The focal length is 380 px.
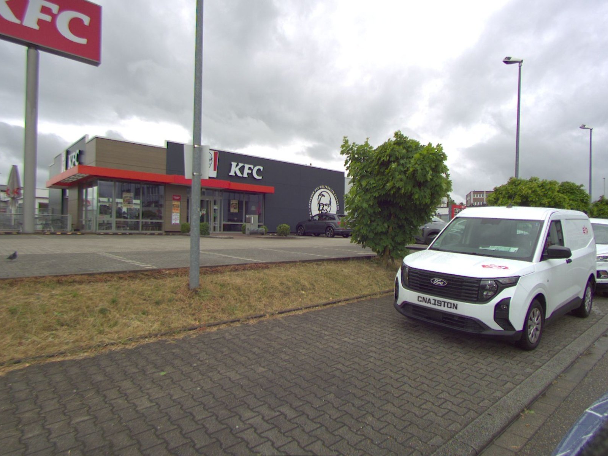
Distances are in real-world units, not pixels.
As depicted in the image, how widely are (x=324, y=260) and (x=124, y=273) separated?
4292 millimetres

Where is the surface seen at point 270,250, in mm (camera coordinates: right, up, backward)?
(-1049, -665, -11708)

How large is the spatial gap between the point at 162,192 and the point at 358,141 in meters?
17.8

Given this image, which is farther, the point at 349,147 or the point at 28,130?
the point at 28,130

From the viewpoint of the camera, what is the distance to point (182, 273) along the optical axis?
611cm

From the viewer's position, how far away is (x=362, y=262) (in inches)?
355

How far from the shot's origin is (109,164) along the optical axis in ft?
69.6

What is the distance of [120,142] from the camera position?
21.6m

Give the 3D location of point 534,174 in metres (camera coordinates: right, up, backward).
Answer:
(8.14, 1.83, -13.53)

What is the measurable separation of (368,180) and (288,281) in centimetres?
294

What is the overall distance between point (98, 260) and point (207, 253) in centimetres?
284

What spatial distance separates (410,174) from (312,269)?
2.79 meters

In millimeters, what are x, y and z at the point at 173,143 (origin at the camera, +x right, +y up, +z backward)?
(-8310, 5155, -23749)

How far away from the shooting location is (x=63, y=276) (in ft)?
16.4

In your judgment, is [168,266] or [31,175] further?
[31,175]

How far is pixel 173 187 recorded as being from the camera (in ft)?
78.0

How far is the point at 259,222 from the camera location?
94.1 ft

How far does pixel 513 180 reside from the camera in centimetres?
1368

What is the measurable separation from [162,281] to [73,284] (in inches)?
46.3

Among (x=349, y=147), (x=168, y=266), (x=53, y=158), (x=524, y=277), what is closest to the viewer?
(x=524, y=277)

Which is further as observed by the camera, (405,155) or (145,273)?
(405,155)

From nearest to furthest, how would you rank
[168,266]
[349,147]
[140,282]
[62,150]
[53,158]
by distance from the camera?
[140,282]
[168,266]
[349,147]
[62,150]
[53,158]

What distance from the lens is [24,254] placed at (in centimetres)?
816
